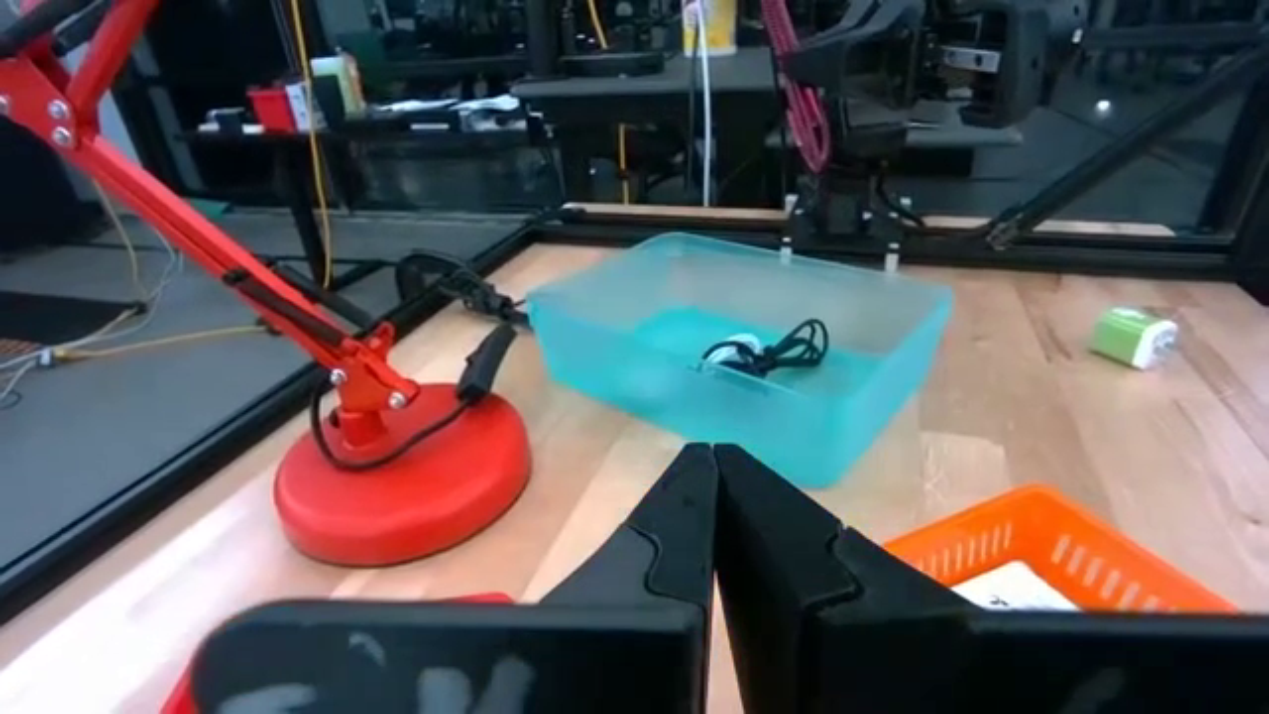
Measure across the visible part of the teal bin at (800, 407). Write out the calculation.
Real span: about 26.4 cm
Opposite edges: (532, 320), (911, 392)
Apparent span = sqrt((911 - 532)^2 + (392 - 320)^2) = 386 px
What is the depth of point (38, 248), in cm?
360.7
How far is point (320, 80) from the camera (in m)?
2.047
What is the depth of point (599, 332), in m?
0.423
